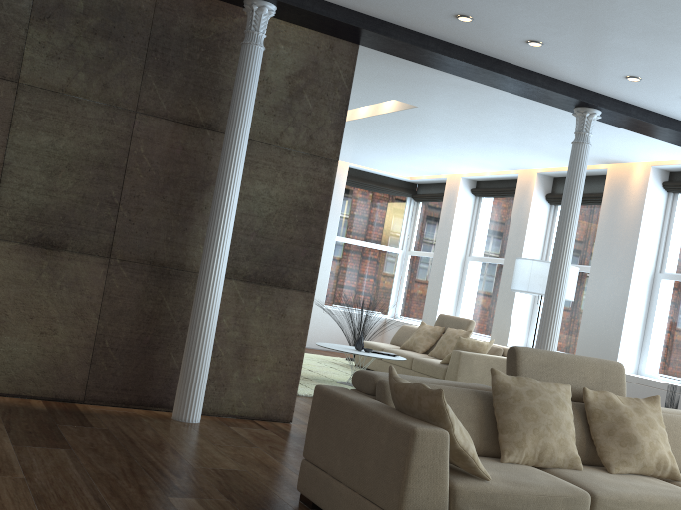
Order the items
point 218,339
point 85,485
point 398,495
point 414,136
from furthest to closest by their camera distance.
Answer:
1. point 414,136
2. point 218,339
3. point 85,485
4. point 398,495

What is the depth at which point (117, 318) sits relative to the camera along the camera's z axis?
19.8 ft

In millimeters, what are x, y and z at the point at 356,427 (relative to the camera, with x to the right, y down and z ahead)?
(72, 774, 3936)

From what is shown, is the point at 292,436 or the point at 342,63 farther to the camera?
the point at 342,63

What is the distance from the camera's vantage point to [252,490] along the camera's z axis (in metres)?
4.43

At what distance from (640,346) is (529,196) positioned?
272 centimetres

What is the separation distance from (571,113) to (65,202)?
4.56 meters

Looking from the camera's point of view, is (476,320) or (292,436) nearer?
(292,436)

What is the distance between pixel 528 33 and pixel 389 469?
354 centimetres

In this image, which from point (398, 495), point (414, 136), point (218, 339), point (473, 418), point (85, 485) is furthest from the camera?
point (414, 136)

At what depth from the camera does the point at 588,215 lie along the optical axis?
11.2 m

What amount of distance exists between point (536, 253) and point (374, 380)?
7.87 meters

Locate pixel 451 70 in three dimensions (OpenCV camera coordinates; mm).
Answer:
(864, -1440, 6916)

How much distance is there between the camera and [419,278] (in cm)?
1456

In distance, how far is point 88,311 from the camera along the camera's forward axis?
5953 mm

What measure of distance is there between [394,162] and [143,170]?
290 inches

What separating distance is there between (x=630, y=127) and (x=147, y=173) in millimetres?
4216

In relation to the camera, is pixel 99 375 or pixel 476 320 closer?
pixel 99 375

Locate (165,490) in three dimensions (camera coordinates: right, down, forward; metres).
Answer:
(-0.83, 1.11, 4.15)

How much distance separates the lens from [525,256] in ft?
38.2

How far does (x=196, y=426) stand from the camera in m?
5.87

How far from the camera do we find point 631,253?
9847mm

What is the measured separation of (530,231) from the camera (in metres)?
11.7
